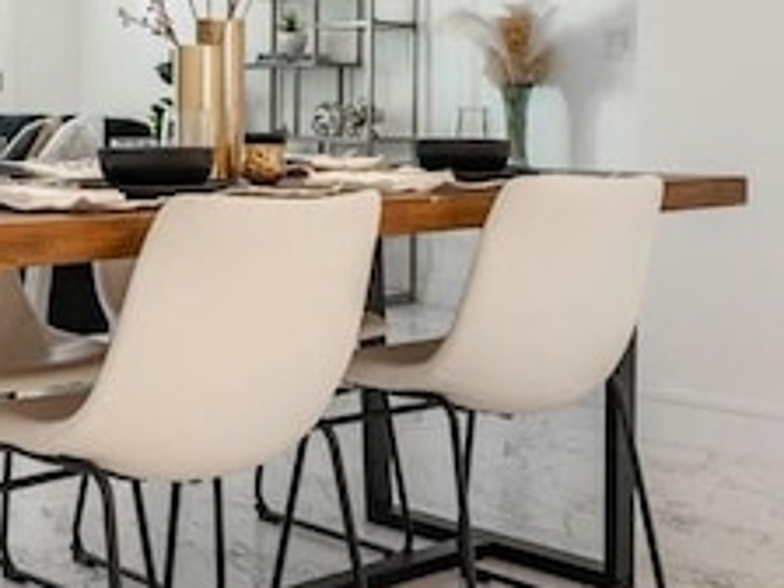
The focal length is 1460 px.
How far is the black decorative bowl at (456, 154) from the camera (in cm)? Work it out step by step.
Endpoints: (415, 156), (510, 156)
Actual span ≈ 17.0 cm
Span in the image = 510 − 415 = 95 px
Distance from the camera = focal length × actual span ÷ span in the image = 1460 × 17.0 ÷ 95 = 261.3 cm
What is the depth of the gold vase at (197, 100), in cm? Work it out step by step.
Endpoints: (199, 43), (194, 146)
Actual span ≈ 16.7 cm
Span in the image = √((199 − 194)² + (146 − 43)²) = 103 px
Distance from the camera = focal length × actual span ÷ span in the image = 1460 × 16.7 ÷ 103 = 236.7 cm
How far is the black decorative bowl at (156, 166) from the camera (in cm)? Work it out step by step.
Endpoints: (100, 170), (213, 170)
Actual span ≈ 16.2 cm
Span in the image = 213 − 100 = 113 px
Distance from the camera = focal length × actual span ÷ span in the image = 1460 × 16.2 ÷ 113 = 209.3 cm
